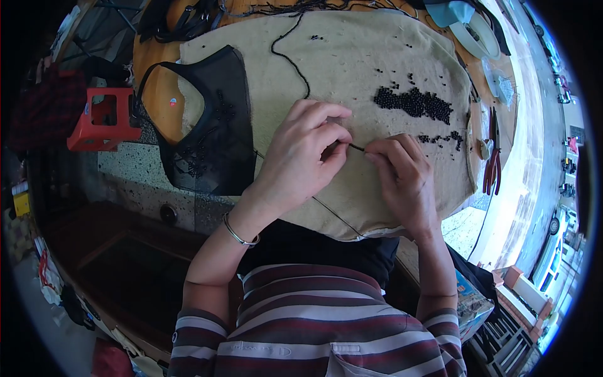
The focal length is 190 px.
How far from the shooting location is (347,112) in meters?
0.207

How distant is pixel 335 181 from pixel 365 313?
0.174m

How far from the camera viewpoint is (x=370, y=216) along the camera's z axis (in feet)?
0.815

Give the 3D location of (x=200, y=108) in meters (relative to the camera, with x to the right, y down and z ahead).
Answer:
(-0.122, -0.103, 0.209)

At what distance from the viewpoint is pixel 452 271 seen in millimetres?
221

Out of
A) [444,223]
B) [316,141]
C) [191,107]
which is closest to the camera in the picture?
[316,141]

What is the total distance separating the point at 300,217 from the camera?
0.832 feet

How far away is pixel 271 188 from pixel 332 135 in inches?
3.16

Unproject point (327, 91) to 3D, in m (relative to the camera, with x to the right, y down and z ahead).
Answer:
(0.038, -0.120, 0.213)

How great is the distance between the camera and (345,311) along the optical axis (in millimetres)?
189

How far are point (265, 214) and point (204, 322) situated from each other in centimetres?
16.7

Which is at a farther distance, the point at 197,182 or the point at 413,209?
the point at 197,182

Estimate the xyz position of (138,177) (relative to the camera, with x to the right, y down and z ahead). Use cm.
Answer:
(-106.2, -8.3, 96.9)

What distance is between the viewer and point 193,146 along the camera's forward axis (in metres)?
0.209

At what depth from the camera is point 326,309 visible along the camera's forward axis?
0.192 m

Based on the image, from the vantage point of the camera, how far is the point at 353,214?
0.819ft

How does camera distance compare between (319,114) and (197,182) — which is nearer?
(319,114)

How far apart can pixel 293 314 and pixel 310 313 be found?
0.065ft

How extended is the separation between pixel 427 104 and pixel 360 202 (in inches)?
7.05

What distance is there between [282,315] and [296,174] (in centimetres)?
15.6

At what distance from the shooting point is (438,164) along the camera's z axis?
236 mm

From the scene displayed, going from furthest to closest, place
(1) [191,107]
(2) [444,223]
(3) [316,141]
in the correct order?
(2) [444,223]
(1) [191,107]
(3) [316,141]
